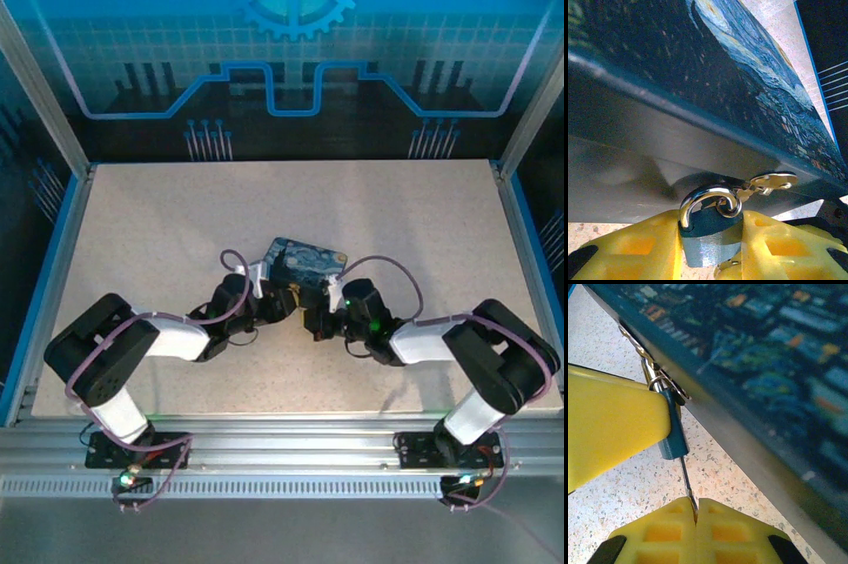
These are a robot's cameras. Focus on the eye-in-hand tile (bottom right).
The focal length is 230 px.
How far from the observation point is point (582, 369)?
0.108 metres

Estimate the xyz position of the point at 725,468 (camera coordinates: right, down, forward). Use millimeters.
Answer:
(11, 28, 142)

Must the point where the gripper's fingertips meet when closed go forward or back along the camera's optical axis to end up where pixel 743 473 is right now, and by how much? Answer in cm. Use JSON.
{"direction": "forward", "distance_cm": 4.3}

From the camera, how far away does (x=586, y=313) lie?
39.2cm

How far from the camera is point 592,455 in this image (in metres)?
0.061

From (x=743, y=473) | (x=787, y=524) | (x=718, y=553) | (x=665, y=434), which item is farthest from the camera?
(x=743, y=473)

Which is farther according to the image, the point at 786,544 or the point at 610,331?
the point at 610,331

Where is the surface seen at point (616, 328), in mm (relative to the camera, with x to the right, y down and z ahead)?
(-124, -129, 300)

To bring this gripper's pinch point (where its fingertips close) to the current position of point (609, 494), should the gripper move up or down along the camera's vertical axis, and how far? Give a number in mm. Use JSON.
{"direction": "down", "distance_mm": 26}

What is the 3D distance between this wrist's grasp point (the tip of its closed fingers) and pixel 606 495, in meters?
0.135

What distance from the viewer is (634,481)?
0.181 m

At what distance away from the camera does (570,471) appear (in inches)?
2.28

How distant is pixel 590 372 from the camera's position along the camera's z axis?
0.107 m

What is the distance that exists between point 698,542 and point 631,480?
0.139m

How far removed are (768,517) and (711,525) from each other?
62mm

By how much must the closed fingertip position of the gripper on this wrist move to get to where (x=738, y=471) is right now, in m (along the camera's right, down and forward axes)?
(0.023, -0.007, 0.045)

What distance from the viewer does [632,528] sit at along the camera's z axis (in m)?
0.066

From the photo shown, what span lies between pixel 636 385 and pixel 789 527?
0.101 meters

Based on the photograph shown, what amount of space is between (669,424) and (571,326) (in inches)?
18.11

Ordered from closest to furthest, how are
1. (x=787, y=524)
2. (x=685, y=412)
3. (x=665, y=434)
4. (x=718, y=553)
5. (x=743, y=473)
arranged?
(x=718, y=553) → (x=665, y=434) → (x=787, y=524) → (x=743, y=473) → (x=685, y=412)

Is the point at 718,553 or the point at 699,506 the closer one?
the point at 718,553

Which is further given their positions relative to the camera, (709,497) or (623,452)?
(709,497)

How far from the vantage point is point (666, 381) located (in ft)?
0.272

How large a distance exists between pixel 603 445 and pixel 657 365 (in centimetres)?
3.7

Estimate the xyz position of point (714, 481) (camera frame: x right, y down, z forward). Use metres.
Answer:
(0.004, 0.036, 0.144)

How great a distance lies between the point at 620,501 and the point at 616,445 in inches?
5.43

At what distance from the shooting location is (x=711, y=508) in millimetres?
82
